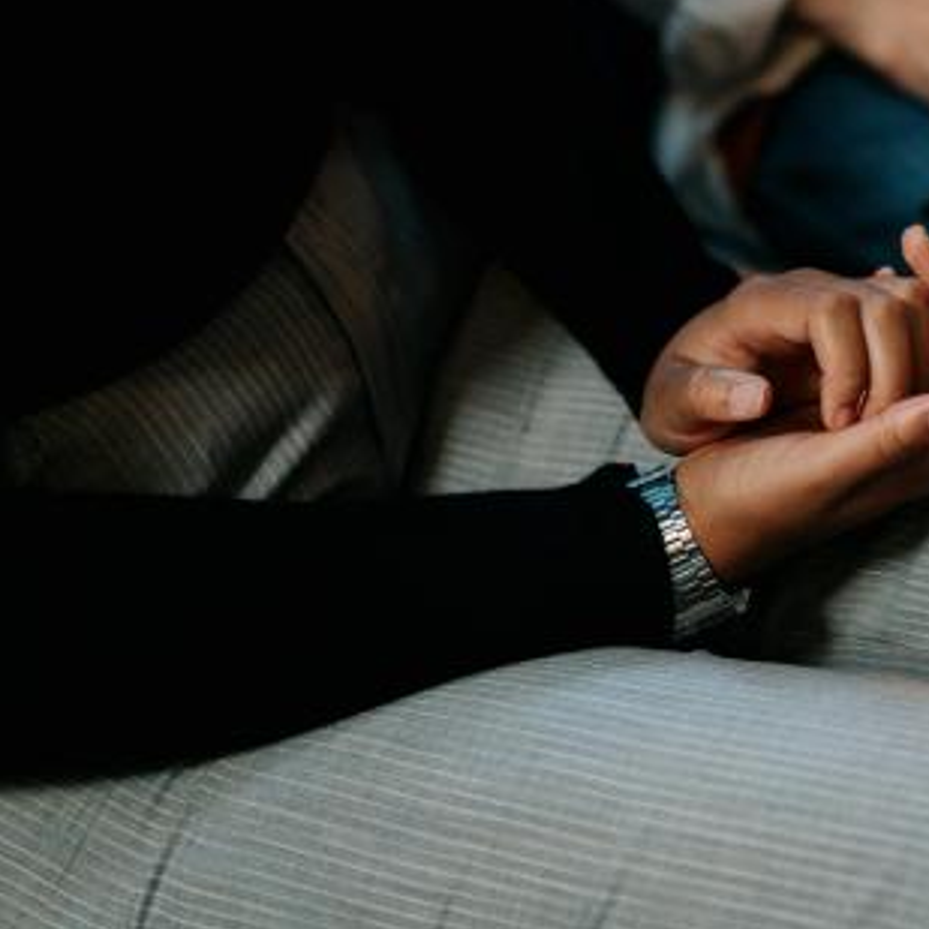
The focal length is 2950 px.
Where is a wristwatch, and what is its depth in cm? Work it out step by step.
Position in the image: (686, 563)
Endpoints: (650, 470), (711, 626)
Apparent size = √((711 − 650)² + (626 − 470)²) = 168 px
Real size ≈ 7.0 cm
Depth = focal length × real size / apparent size = 2950 × 7.0 / 168 = 122.9 cm
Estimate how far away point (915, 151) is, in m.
1.521
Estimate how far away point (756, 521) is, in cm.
121.6
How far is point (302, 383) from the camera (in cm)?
129.0
